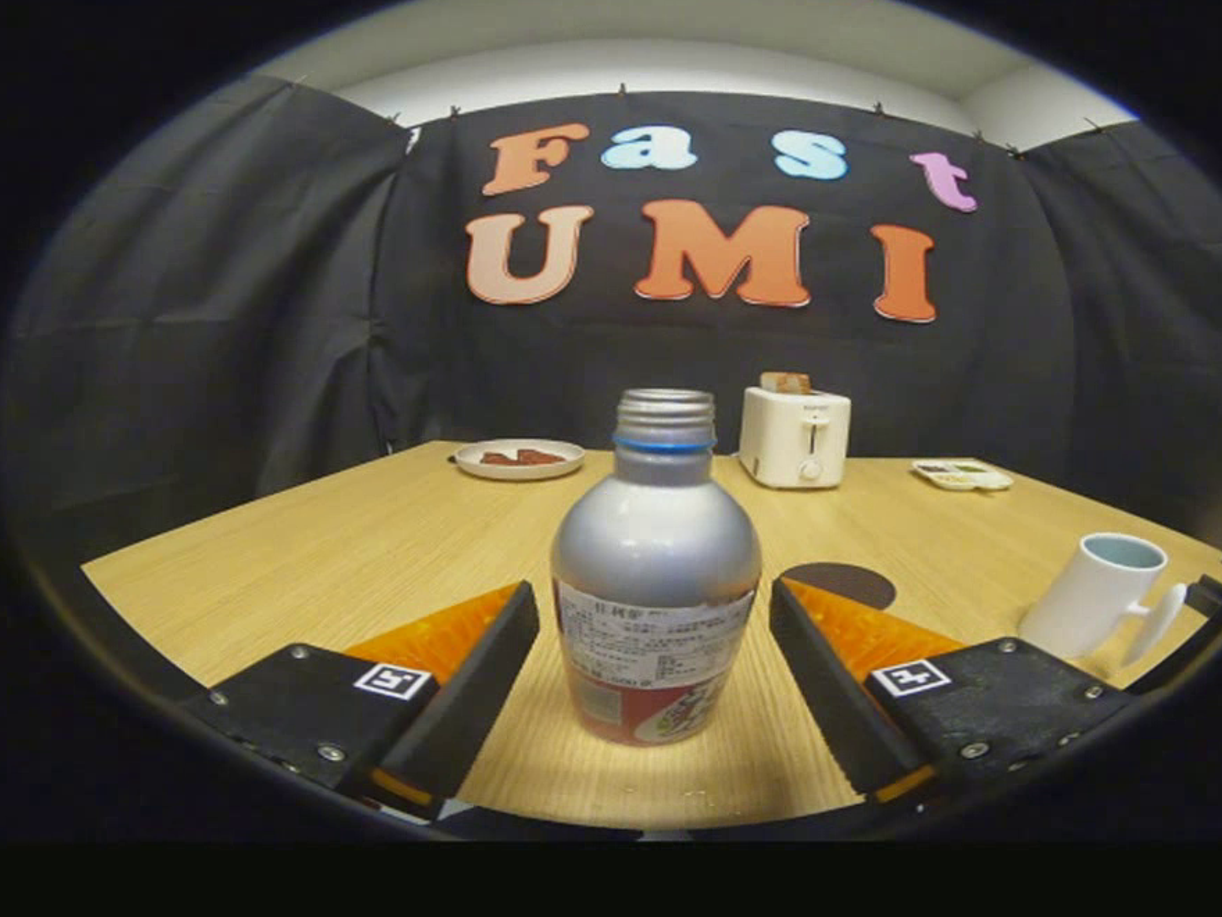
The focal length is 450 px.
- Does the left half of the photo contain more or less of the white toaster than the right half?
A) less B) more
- A
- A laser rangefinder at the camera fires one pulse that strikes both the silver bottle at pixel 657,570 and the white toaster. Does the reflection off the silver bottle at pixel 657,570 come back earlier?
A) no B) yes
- B
